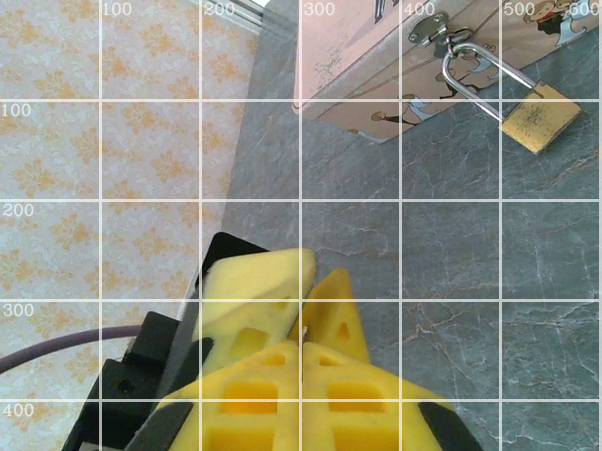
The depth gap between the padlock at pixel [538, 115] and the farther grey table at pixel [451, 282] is 1.8 inches.
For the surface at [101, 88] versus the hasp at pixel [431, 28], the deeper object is the surface at [101, 88].
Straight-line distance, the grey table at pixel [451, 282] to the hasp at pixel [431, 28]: 5.9 inches.
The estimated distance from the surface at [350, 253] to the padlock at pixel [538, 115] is 7.1 inches.
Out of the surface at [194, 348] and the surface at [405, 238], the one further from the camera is the surface at [405, 238].
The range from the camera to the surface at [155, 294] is 25.7 inches.
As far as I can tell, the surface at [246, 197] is 22.0 inches from the camera.
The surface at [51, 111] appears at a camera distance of 22.3 inches.
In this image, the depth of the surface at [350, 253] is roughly 12.9 inches.
